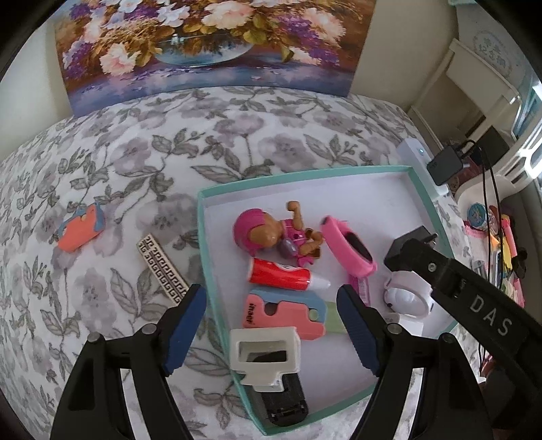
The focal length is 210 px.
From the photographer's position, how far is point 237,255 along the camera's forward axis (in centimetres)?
19.4

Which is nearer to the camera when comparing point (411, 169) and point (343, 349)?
point (343, 349)

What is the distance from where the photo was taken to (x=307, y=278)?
172 millimetres

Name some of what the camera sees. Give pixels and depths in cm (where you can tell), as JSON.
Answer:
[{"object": "teal-rimmed white tray", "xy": [305, 174], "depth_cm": 20.7}, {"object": "orange case", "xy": [79, 228]}, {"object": "pink watch", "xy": [349, 245], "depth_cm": 16.7}, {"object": "red tube", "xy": [280, 279], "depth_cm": 16.7}, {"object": "pink toy dog", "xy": [267, 233], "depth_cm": 16.4}, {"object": "flower painting", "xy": [203, 44]}]

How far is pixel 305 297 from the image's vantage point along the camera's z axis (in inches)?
6.69

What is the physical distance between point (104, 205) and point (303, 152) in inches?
10.44

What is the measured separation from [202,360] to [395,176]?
328 millimetres

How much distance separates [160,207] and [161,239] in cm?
3.7

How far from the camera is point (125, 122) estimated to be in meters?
0.247

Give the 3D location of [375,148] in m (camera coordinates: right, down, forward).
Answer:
(0.170, -0.136, 0.285)

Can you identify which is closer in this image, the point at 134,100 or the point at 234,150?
the point at 234,150

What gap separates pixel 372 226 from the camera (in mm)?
227

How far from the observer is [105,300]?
0.516 ft

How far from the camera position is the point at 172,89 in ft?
0.929

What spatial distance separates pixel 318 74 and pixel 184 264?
1.245 ft

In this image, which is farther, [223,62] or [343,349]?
[223,62]

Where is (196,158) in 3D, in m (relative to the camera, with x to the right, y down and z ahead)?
(-0.090, -0.091, 0.232)

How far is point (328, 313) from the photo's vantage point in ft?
0.555
